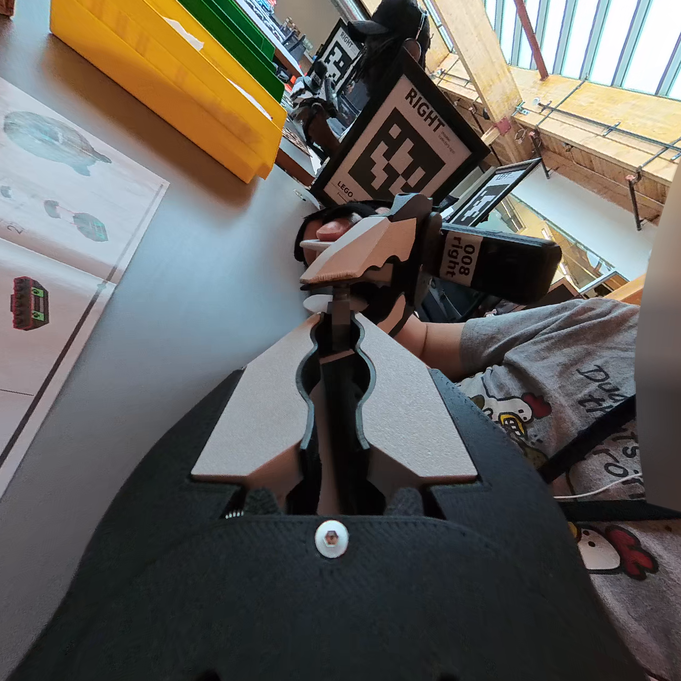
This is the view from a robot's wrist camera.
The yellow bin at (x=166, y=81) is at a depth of 381 mm.
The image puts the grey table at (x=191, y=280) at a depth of 266 mm.
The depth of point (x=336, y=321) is 127 mm.
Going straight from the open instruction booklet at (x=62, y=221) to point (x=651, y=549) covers 496 mm.
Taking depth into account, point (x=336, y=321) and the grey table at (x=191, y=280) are 200 mm apart.
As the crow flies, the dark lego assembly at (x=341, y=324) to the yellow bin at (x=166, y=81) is 482 mm.
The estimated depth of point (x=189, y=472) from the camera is 65 mm.
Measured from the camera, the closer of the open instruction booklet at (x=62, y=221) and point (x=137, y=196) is the open instruction booklet at (x=62, y=221).
